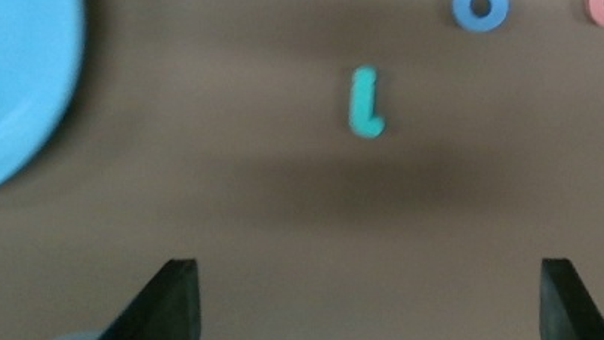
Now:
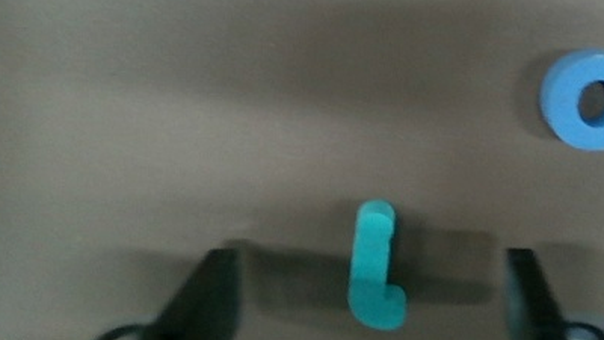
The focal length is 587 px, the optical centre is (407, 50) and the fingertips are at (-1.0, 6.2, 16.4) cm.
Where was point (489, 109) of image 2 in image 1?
[424, 14]
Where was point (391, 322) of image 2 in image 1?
[375, 131]
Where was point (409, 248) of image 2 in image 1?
[384, 92]
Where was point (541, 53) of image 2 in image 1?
out of view
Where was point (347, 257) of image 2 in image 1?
[349, 100]
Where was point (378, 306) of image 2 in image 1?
[367, 123]
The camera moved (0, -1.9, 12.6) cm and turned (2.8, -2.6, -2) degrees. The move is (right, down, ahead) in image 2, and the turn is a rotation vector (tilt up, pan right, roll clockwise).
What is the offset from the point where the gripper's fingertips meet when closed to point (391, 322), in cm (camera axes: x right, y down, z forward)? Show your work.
Match in image 1: (375, 131)
Lens distortion: small
Corrected for the turn = (375, 131) rotated by (-2.8, 2.6, 2) degrees = (398, 160)
Parallax in y = 160 - 322 = -162 px
Pixels from centre = 160 - 50 = 110 px
Depth = (focal length * move down - pixels from centre * move ahead) / parallax = (587 * (-1.9) - 110 * 12.6) / (-162) = (-1115.3 - 1386) / (-162) = -2501.3 / (-162) = 15.4 cm
Right of the camera = (x - centre x) * depth / focal length = (391 - 407) * 15.4 / 587 = -0.4 cm
Down from the camera = (y - centre y) * depth / focal length = (322 - 50) * 15.4 / 587 = 7.1 cm
From the fingertips = (right, down, depth) - fingertips = (-0.4, 7.1, 15.4) - (-1.0, 6.2, 16.4) = (0.6, 0.9, -1.0) cm
Is that point where the fingertips would close? yes
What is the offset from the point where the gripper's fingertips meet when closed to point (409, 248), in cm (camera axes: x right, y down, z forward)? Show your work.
Match in image 1: (384, 92)
Lens distortion: small
Corrected for the turn = (384, 92) rotated by (-2.8, 2.6, 2) degrees = (409, 121)
Parallax in y = 121 - 248 = -127 px
Pixels from centre = 121 - 50 = 71 px
Depth = (focal length * move down - pixels from centre * move ahead) / parallax = (587 * (-1.9) - 71 * 12.6) / (-127) = (-1115.3 - 894.6) / (-127) = -2009.9 / (-127) = 15.8 cm
Right of the camera = (x - centre x) * depth / focal length = (409 - 407) * 15.8 / 587 = 0.1 cm
Down from the camera = (y - centre y) * depth / focal length = (248 - 50) * 15.8 / 587 = 5.3 cm
From the fingertips = (right, down, depth) - fingertips = (0.1, 5.3, 15.8) - (-1.0, 6.2, 16.4) = (1.1, -0.9, -0.6) cm
Is that point where the fingertips would close? yes
